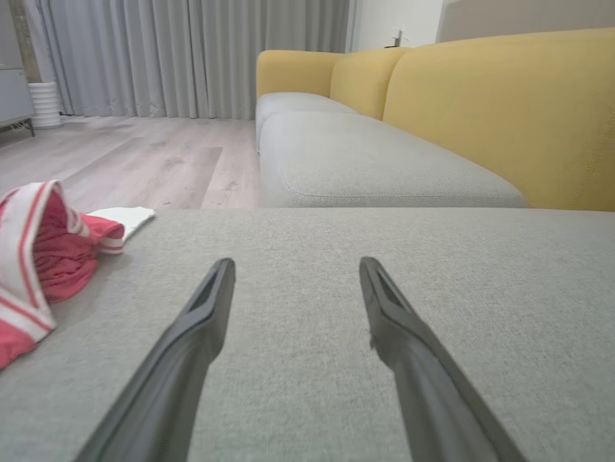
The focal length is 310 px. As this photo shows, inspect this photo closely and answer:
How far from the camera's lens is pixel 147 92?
3.282m

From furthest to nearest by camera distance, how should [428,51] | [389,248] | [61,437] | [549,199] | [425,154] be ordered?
[428,51]
[425,154]
[549,199]
[389,248]
[61,437]

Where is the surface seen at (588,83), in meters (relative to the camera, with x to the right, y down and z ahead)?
(0.555, -0.291, 0.619)

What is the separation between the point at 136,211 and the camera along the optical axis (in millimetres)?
381

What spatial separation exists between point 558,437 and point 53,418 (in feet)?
0.908

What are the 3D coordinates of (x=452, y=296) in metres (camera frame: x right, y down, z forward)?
(0.120, 0.054, 0.259)

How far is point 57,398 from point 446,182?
69.3cm

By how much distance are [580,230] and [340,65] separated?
235.9cm

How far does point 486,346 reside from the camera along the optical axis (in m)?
0.215

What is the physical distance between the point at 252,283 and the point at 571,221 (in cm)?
46.0

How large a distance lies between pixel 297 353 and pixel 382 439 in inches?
2.73

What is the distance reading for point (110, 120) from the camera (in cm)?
308.2

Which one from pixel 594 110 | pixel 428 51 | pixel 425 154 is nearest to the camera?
pixel 594 110

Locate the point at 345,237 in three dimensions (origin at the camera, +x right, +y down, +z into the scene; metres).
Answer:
(0.042, 0.008, 0.344)

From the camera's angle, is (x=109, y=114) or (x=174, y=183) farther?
(x=109, y=114)

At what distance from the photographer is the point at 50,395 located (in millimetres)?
165

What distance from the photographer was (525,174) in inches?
29.60

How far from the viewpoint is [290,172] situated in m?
0.696

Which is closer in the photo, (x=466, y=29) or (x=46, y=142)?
(x=466, y=29)

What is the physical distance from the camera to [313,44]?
3371mm

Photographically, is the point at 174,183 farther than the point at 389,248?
Yes

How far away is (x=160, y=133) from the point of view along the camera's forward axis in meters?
2.669

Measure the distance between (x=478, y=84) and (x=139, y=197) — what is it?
1.365 m
